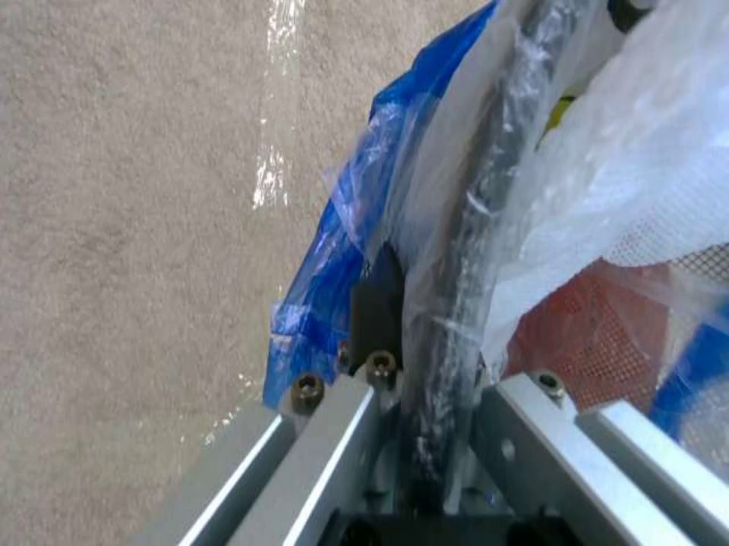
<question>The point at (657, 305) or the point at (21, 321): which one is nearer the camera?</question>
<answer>the point at (657, 305)</answer>
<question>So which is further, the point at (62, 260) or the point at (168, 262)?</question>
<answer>the point at (168, 262)</answer>
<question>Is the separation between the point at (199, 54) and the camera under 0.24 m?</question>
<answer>nope</answer>
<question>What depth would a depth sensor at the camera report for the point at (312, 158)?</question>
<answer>~0.442 m</answer>
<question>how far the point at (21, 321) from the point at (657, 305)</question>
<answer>~0.428 m</answer>
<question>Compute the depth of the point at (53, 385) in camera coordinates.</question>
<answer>~0.298 m</answer>
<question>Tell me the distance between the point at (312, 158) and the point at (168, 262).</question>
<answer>~0.181 m</answer>
